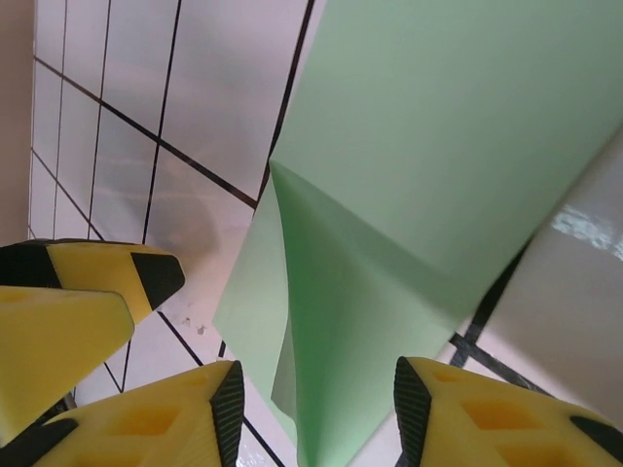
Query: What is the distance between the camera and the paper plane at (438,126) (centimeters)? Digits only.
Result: 11.1
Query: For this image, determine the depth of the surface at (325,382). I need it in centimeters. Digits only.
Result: 14.9
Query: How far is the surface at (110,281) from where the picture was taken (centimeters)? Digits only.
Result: 17.7
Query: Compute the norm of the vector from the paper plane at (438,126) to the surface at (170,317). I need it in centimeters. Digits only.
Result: 19.1
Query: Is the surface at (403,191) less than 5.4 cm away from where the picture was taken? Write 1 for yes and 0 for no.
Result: 0
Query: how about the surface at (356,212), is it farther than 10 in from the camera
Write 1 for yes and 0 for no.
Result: 0
